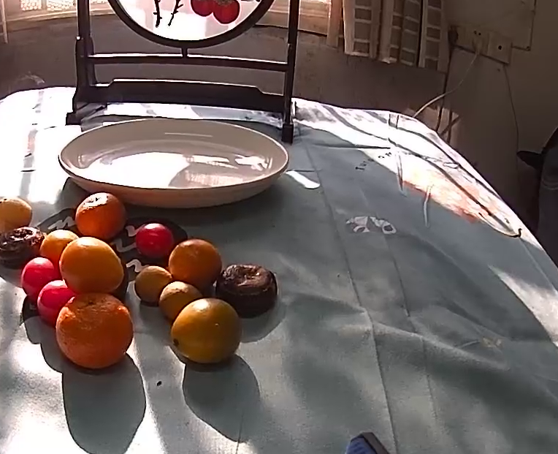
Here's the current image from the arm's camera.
What's the spatial distance between point (180, 38) and point (486, 323)? Use cm. Answer: about 61.1 cm
Give me the range from the camera to point (486, 323). Use cm. Answer: about 33.5 cm
For this image, determine the depth of point (239, 185). Use cm. Answer: about 41.6 cm
Depth-wise, point (272, 312) or point (180, 38): which comes first? Answer: point (272, 312)
What is the direct line distance between point (272, 312) and point (334, 286)? Use cm. Answer: about 6.4 cm
Which one is more in the foreground, point (370, 345) or point (334, 286)? Answer: point (370, 345)
Depth estimate for point (5, 243), please. Use cm. Answer: about 32.0 cm
